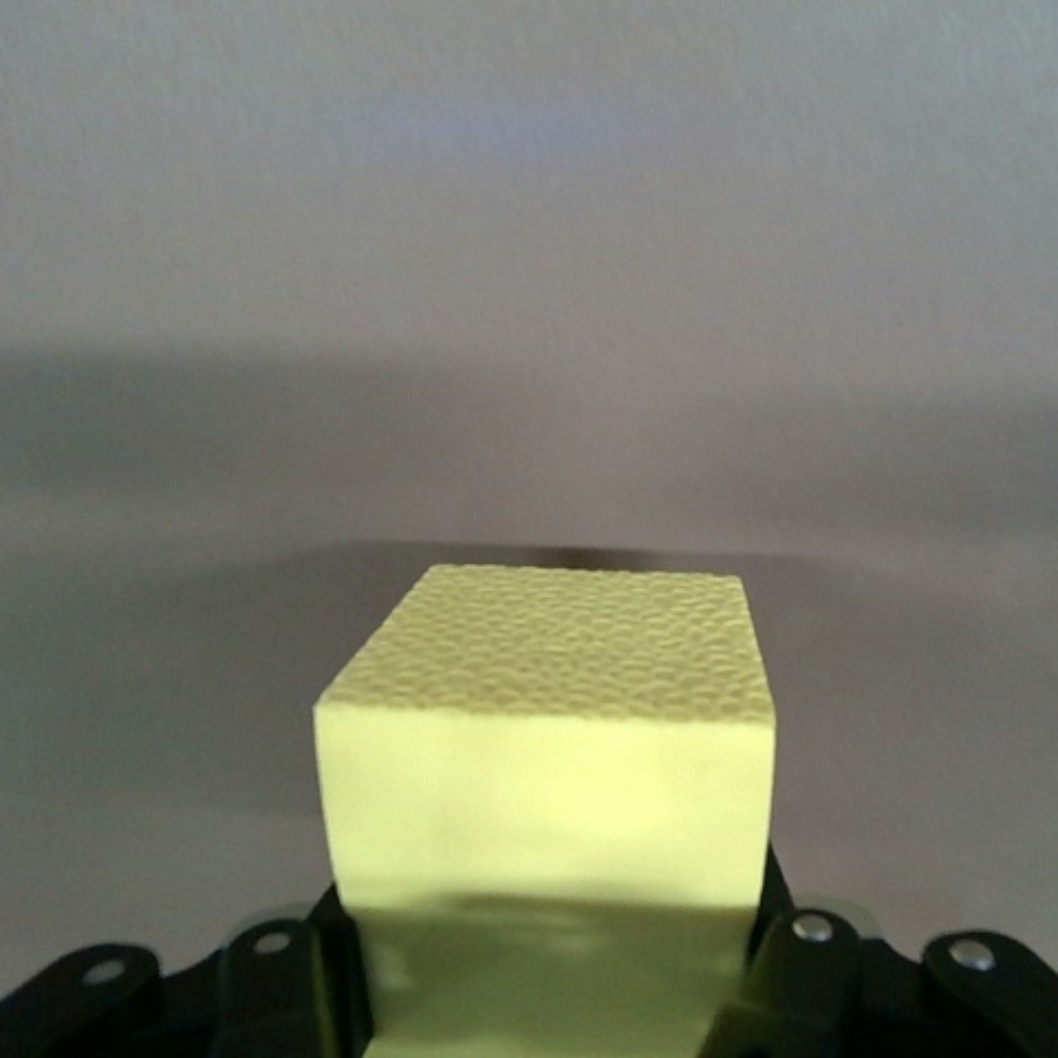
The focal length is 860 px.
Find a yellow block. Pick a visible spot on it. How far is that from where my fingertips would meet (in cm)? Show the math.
Where the fingertips would meet: at (570, 843), depth ≈ 16.4 cm
Yellow block: at (545, 743), depth ≈ 11.0 cm
Forward = object depth - fingertip depth = 11.0 - 16.4 = -5.4 cm
Right of the fingertips ≈ 0.0 cm
Down from the fingertips ≈ -3.2 cm
Straight-line distance = √(forward² + right² + down²) = √((-5.4)² + 0.0² + (-3.2)²) = 6.3 cm
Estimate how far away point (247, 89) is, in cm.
16.6
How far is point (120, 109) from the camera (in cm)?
16.7
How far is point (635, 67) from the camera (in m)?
0.166
